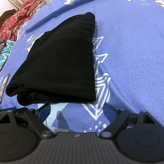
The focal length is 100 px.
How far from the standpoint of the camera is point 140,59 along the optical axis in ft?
0.50

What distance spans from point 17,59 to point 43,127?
0.54 metres

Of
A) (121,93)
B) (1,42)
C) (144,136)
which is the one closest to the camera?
(144,136)

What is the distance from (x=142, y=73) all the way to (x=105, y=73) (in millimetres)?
64

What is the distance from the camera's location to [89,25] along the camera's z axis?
0.673ft

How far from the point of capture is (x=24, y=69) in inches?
7.69

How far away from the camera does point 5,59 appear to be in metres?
0.66

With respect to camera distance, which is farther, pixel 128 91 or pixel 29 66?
pixel 29 66

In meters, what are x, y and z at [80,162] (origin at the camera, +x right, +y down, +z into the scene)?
(0.000, 0.037, 0.036)

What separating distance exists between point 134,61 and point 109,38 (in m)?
0.09

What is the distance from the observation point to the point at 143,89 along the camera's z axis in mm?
128

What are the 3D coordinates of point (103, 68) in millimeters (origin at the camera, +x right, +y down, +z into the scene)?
(40, -25, 180)

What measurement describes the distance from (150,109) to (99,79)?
0.10 m

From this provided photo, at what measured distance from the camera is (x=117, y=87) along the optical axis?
0.501ft

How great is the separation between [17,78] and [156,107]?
0.27 metres

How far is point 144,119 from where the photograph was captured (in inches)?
3.08

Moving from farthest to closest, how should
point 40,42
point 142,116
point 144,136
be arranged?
point 40,42 > point 142,116 > point 144,136

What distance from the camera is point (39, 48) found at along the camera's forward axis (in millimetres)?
184

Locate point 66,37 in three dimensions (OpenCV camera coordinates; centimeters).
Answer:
(-2.7, -8.1, 17.1)

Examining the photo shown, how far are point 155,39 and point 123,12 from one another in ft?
0.53

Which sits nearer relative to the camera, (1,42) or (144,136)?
(144,136)

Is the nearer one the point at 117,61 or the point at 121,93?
the point at 121,93

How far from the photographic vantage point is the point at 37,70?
17.1 centimetres
